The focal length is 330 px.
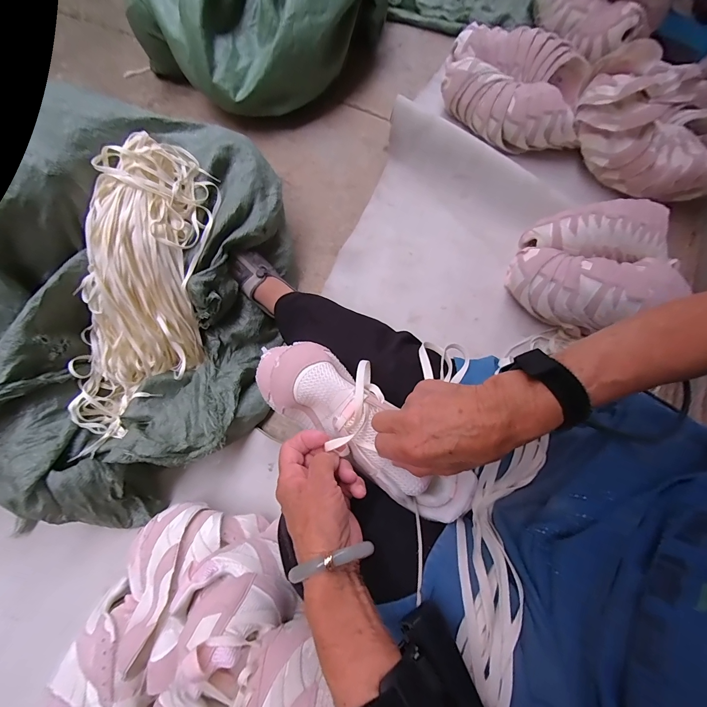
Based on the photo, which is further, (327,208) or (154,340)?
(327,208)

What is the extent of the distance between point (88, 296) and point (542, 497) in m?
0.743

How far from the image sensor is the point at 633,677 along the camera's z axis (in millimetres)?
216

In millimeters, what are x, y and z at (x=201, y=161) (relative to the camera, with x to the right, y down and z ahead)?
(-281, -355, 608)

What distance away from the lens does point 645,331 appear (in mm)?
241

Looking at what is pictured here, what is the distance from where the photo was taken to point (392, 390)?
0.377m

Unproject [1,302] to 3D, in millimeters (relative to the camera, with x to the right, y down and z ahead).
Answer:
(-589, -85, 550)

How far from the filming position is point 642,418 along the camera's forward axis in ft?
1.063

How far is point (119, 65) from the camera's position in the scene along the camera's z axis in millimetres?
1144

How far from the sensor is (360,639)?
0.213 meters

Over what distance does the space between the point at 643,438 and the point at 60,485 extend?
0.811 meters

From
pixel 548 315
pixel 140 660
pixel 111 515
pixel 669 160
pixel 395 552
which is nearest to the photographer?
pixel 395 552

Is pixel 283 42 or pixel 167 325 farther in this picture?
pixel 283 42

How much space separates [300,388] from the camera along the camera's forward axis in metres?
0.328

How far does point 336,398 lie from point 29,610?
2.522 feet

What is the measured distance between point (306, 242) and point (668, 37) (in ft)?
4.472

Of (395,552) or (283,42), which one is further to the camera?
(283,42)

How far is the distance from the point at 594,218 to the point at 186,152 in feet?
2.767

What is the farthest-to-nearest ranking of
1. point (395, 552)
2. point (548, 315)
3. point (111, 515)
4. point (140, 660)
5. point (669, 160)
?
point (669, 160)
point (548, 315)
point (111, 515)
point (140, 660)
point (395, 552)

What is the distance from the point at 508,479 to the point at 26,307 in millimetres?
751

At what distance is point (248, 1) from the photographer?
2.826ft

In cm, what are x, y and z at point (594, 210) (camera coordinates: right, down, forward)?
(54.1, -32.1, 74.0)

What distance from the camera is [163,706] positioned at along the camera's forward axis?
455 mm
